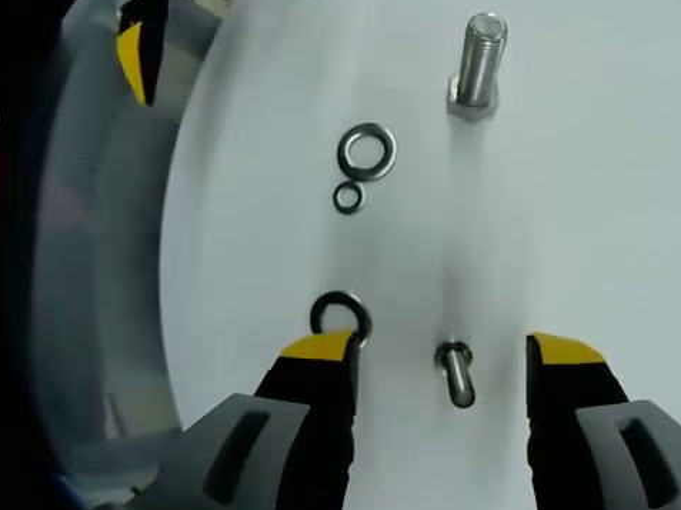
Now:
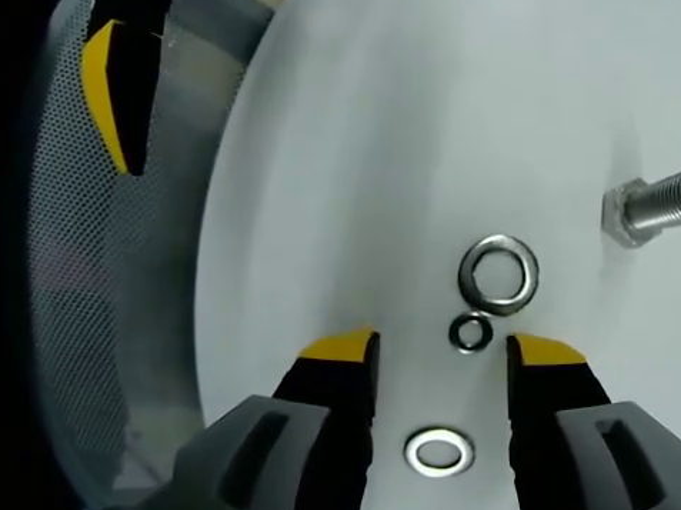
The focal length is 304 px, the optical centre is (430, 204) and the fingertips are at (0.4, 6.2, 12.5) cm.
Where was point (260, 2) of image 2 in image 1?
[212, 13]
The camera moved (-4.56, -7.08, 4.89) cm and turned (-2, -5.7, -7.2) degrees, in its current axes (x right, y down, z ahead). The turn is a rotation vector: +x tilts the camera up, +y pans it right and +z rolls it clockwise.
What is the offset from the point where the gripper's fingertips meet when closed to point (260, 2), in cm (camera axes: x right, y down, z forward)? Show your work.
Match in image 1: (212, 13)
Lens distortion: too large to triangulate
Depth ≈ 15.8 cm
Right of the camera ≈ -12.4 cm
Down from the camera ≈ -14.8 cm
From the fingertips = (right, down, depth) − fingertips = (-12.4, -14.8, 15.8) − (0.4, 6.2, 12.5) = (-12.8, -21.0, 3.3) cm
Would the fingertips close on that exact spot? no
